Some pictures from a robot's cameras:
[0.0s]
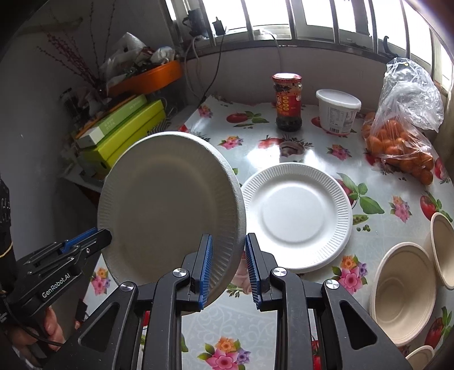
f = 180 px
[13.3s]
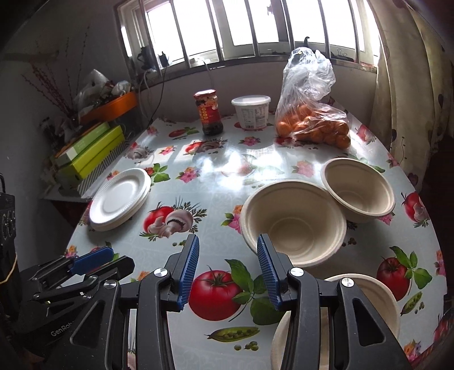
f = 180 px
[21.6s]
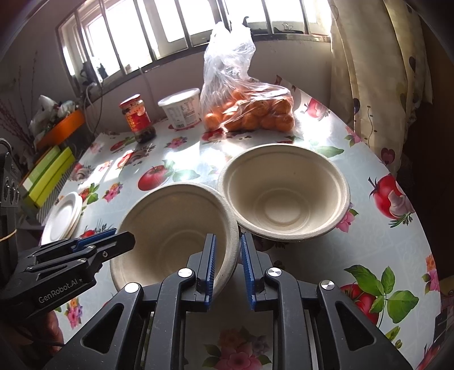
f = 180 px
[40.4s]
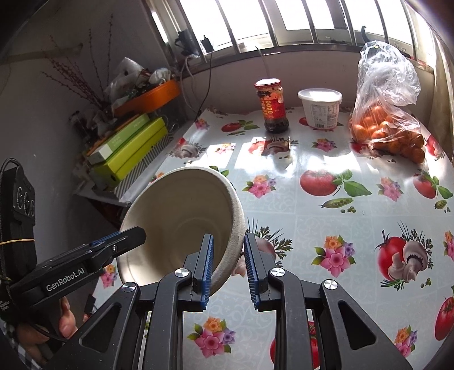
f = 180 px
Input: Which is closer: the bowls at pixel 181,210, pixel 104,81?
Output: the bowls at pixel 181,210
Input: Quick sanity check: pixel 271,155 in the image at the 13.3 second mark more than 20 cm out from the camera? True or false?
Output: true
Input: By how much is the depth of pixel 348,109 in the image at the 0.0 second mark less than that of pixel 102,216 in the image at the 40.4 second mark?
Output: 68.5 cm
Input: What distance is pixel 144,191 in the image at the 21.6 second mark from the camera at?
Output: 28.5 cm
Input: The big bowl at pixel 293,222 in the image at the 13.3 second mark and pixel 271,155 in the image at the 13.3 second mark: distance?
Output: 18.7 cm
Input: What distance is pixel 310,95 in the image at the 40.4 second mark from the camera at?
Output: 34.7 cm
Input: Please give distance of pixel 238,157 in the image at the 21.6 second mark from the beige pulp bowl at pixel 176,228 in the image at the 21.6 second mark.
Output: 10.5 cm
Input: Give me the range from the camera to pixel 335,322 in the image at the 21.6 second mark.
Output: 4.1 cm
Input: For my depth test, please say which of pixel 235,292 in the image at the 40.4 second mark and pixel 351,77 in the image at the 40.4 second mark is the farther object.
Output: pixel 351,77 in the image at the 40.4 second mark
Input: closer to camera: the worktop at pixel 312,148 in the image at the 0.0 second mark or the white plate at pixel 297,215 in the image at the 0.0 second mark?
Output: the white plate
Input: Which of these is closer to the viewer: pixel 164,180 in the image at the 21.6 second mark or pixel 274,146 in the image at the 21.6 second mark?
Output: pixel 274,146 in the image at the 21.6 second mark
